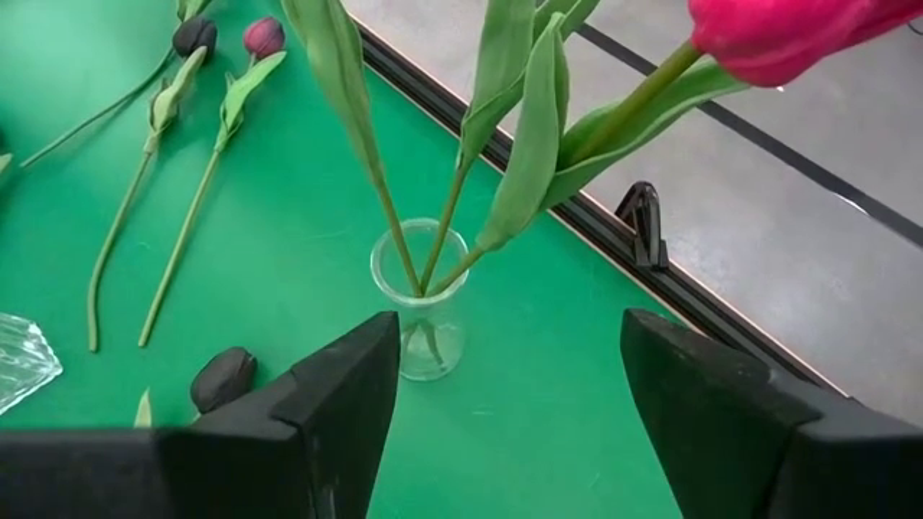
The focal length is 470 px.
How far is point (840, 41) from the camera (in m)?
0.084
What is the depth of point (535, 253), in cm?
39.2
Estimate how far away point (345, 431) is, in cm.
7.2
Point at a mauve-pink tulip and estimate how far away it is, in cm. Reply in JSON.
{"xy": [767, 38], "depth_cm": 8.6}
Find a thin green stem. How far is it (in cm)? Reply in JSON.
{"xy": [687, 55], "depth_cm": 9.8}
